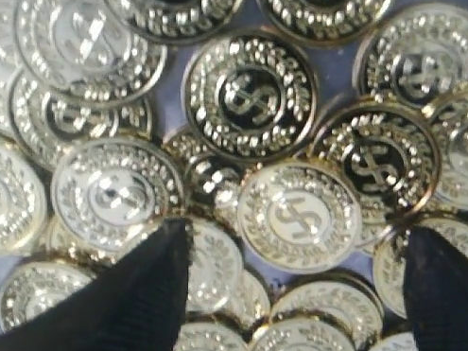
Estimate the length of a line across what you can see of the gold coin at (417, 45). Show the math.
True size ≈ 2.3 cm
Edge pixels: (404, 8), (436, 97)
Size in the image = sqrt((436 - 404)^2 + (97 - 8)^2) = 95 px
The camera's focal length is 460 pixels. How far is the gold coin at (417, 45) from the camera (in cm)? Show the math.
Depth = focal length * true size / size in the image = 460 * 2.3 / 95 = 11.1 cm
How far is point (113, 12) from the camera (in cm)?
10.7
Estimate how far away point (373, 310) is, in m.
0.137
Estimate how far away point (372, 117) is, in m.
0.117
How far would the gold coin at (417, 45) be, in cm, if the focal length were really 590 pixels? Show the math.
Depth = focal length * true size / size in the image = 590 * 2.3 / 95 = 14.3 cm
